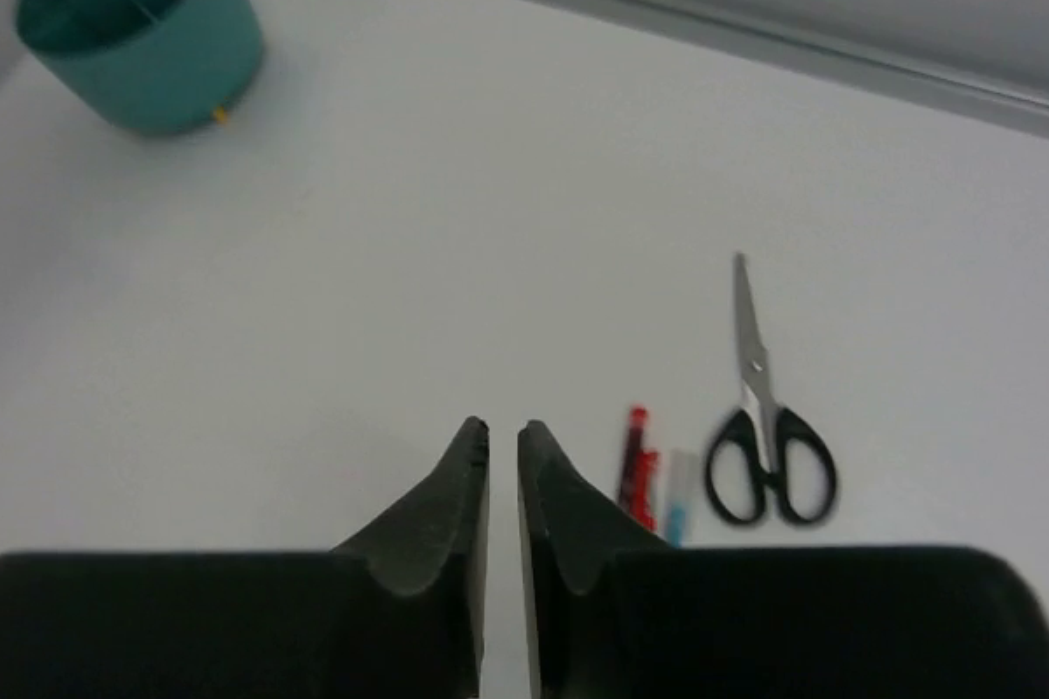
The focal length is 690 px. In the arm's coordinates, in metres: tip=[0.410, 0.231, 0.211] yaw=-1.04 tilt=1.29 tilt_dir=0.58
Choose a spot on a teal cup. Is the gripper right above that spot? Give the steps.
Teal cup: pixel (145, 44)
Where the gripper would land: (584, 559)
Gap right in the image ~ -0.259 m
Gap up in the image ~ 0.318 m
Image right, in the arm's axes = (cos(yaw), sin(yaw)) = (cos(-1.04), sin(-1.04)) = (0.506, -0.862)
Image up, in the arm's axes = (-sin(yaw), cos(yaw)) = (0.862, 0.506)
Move = gap right * image right + gap up * image up = -0.259 * (0.506, -0.862) + 0.318 * (0.862, 0.506) = (0.143, 0.384) m
Target = tip + move = (0.410, 0.231) + (0.143, 0.384) = (0.553, 0.615) m
Length of the move = sqrt(0.143**2 + 0.384**2) = 0.410 m
Lined up (within 0.02 m)? 0.410 >= 0.02, so no
